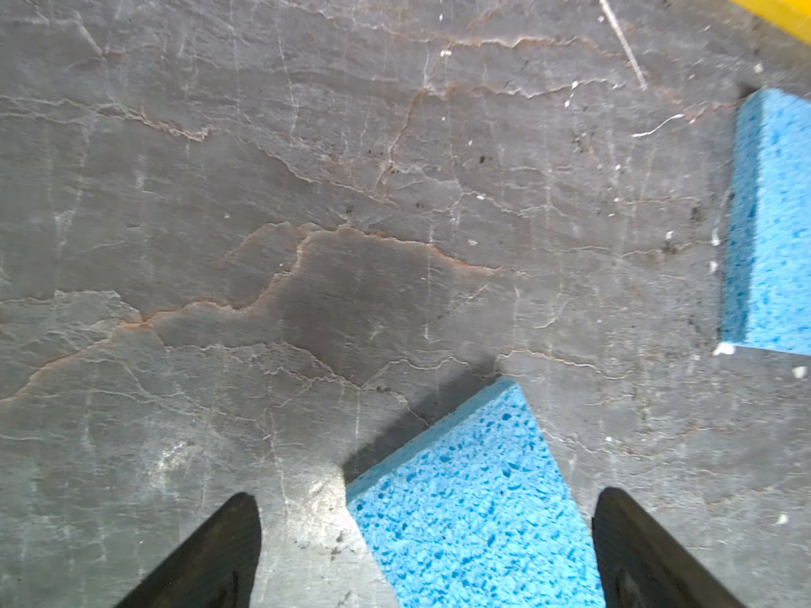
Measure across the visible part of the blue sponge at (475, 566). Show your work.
Physical size: about 7.6 cm
Opposite edges: (401, 602), (581, 516)
Apparent size = sqrt((581 - 401)^2 + (602 - 516)^2) = 199 px
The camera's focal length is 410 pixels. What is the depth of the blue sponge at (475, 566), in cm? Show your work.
Distance = focal length * physical size / apparent size = 410 * 7.6 / 199 = 15.7 cm
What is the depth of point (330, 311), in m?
0.16
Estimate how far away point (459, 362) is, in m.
0.17
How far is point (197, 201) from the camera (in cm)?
15.0
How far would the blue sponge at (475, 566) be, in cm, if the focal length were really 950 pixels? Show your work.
Distance = focal length * physical size / apparent size = 950 * 7.6 / 199 = 36.3 cm
